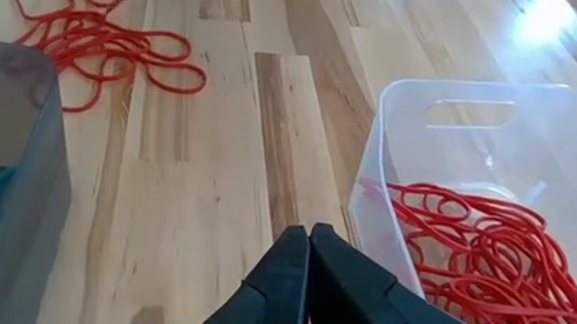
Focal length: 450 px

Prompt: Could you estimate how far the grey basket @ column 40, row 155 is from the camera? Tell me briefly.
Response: It's about 17.7 centimetres away.

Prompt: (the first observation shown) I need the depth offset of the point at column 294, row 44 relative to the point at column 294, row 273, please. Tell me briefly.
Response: Approximately 29.6 centimetres.

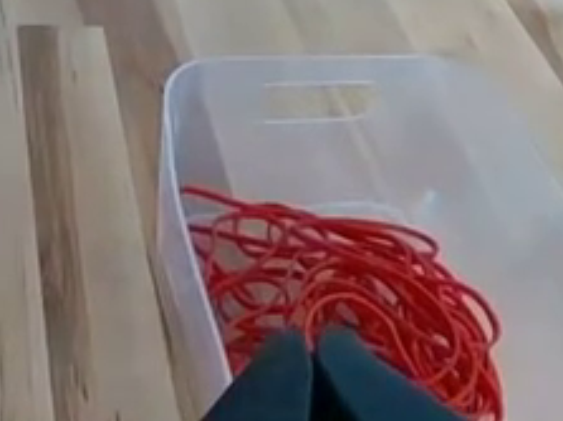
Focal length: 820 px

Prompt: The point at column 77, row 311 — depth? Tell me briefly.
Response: Approximately 31.2 centimetres.

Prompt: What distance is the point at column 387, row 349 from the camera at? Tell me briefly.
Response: About 29.9 centimetres from the camera.

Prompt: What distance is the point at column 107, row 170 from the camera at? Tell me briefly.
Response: Maybe 36.2 centimetres.

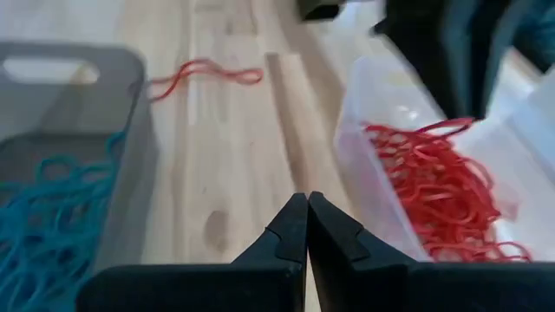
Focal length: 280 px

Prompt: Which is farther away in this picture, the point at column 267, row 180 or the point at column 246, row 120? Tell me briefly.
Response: The point at column 246, row 120, I'd say.

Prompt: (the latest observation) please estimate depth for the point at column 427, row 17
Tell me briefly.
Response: Close to 14.7 centimetres.

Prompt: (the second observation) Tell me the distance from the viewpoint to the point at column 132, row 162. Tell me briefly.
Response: Maybe 36.9 centimetres.

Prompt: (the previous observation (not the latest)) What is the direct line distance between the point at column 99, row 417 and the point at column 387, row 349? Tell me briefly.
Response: I get 10.6 centimetres.

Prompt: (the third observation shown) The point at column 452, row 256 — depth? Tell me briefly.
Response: I'd say 20.1 centimetres.

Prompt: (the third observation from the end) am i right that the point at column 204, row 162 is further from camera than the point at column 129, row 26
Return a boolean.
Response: False

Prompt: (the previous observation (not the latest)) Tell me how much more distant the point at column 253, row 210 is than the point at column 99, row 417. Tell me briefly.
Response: Approximately 6.6 centimetres.

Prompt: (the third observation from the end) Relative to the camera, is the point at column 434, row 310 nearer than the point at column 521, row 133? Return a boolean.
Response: True

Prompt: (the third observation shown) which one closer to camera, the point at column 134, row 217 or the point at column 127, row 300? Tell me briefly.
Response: That would be the point at column 127, row 300.

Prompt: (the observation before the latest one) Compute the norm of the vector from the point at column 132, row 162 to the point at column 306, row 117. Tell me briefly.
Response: Roughly 8.3 centimetres.

